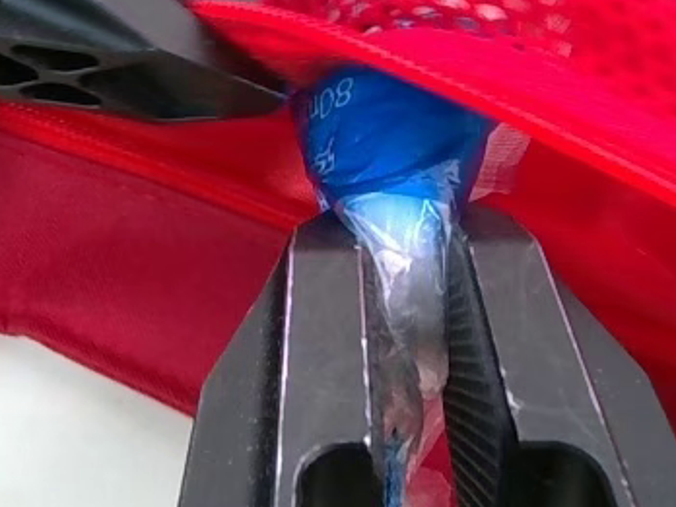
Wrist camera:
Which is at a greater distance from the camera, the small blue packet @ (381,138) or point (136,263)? Point (136,263) lies farther out.
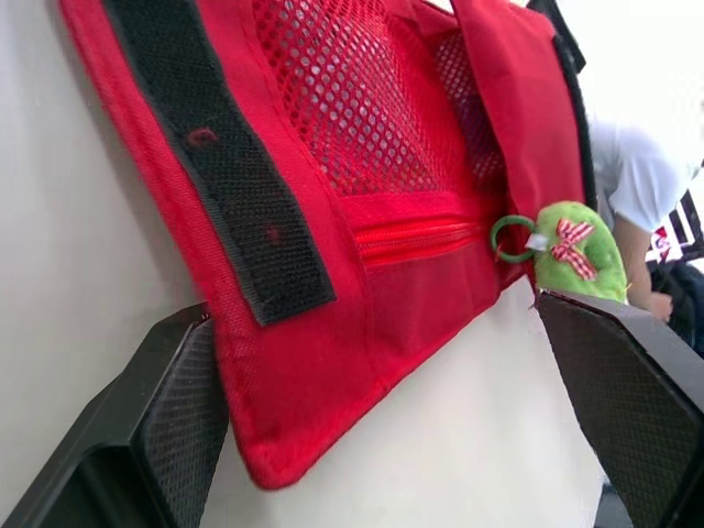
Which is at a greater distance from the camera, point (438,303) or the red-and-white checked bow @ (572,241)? The red-and-white checked bow @ (572,241) lies farther out.
